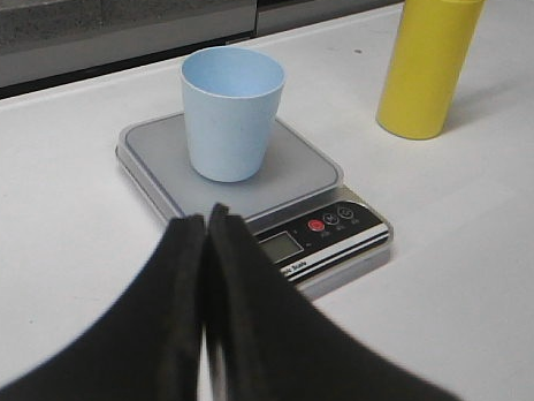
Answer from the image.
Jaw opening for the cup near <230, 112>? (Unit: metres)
0.06 metres

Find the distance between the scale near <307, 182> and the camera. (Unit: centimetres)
43 centimetres

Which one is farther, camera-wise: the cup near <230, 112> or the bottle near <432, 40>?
The bottle

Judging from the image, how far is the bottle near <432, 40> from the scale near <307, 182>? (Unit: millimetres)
179 millimetres

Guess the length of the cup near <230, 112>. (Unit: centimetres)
10 centimetres

